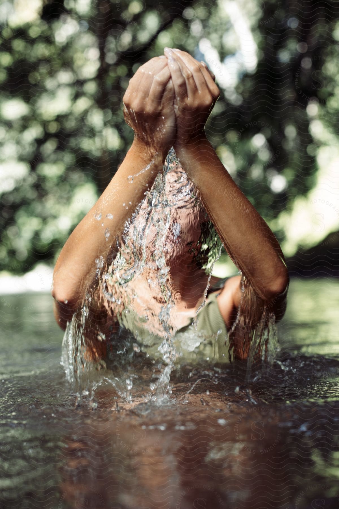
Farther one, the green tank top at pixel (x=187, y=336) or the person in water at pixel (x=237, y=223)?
The green tank top
